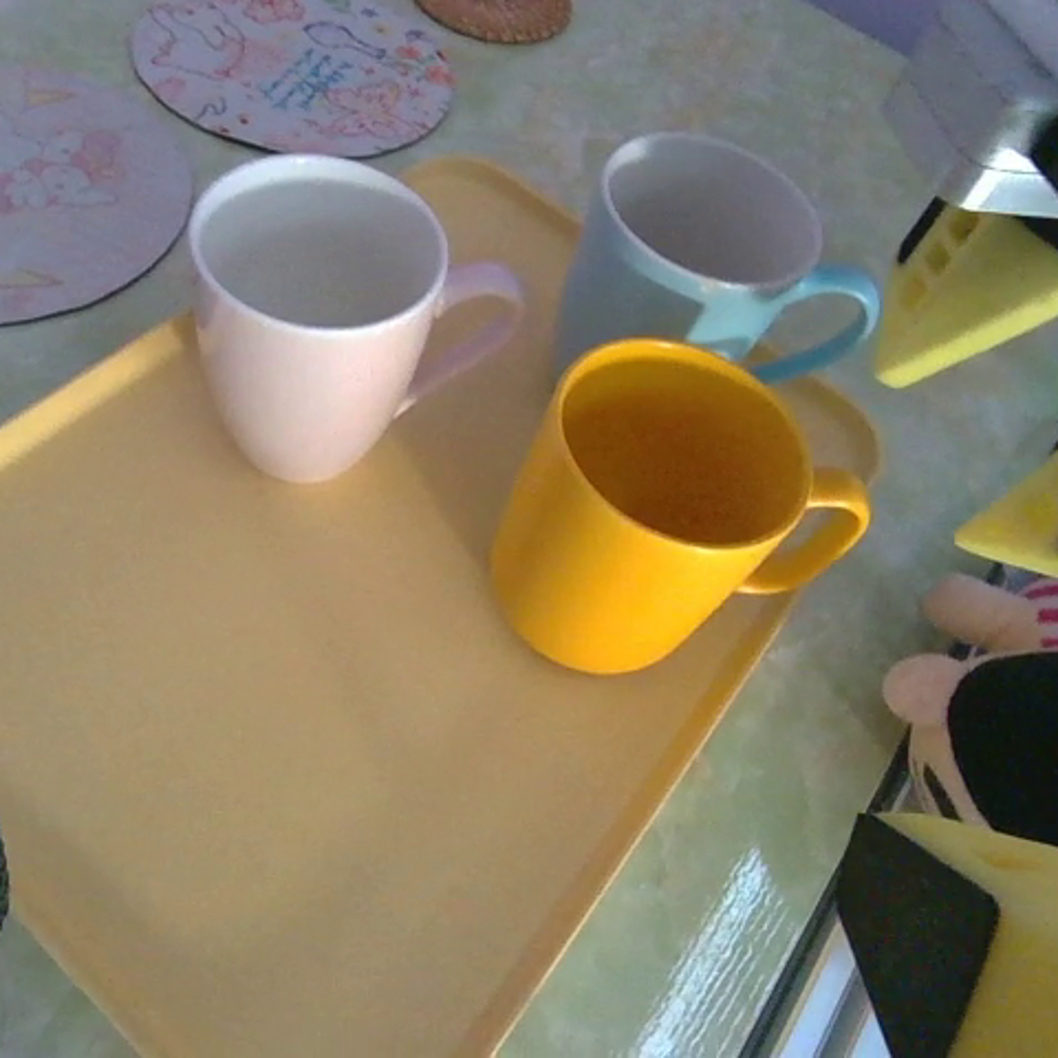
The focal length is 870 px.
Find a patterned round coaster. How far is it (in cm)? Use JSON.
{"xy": [342, 78], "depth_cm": 49.2}
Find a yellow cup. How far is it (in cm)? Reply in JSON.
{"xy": [664, 483], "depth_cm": 31.7}
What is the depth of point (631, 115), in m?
0.520
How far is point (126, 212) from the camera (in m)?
0.410
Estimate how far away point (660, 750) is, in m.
0.310
